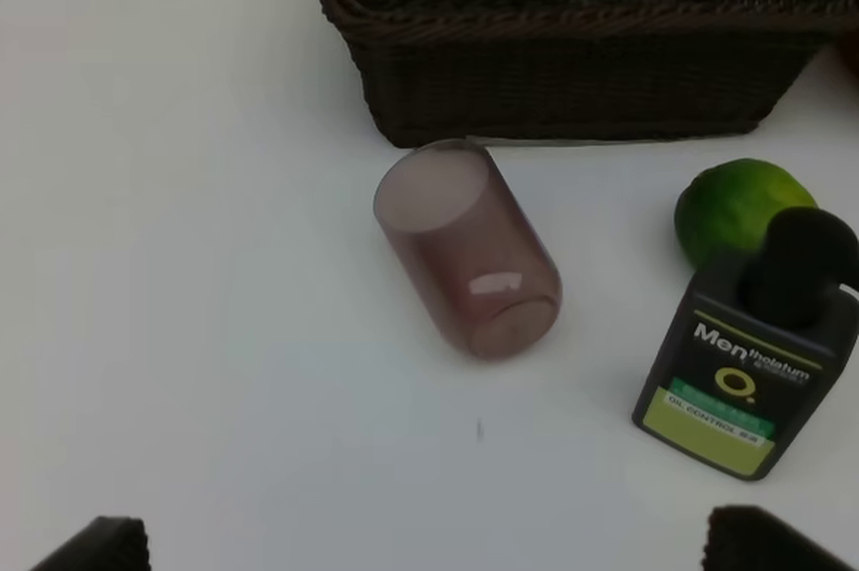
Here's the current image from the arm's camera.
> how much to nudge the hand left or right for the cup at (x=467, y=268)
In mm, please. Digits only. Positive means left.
-29
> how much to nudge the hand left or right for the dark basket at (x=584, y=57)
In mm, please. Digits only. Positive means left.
-96
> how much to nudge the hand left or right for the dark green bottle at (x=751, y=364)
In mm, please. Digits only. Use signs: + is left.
-132
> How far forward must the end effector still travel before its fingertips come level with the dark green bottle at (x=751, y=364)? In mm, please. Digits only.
205
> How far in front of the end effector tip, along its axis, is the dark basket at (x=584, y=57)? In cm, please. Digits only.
38.6
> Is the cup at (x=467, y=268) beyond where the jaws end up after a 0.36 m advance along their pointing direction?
No.
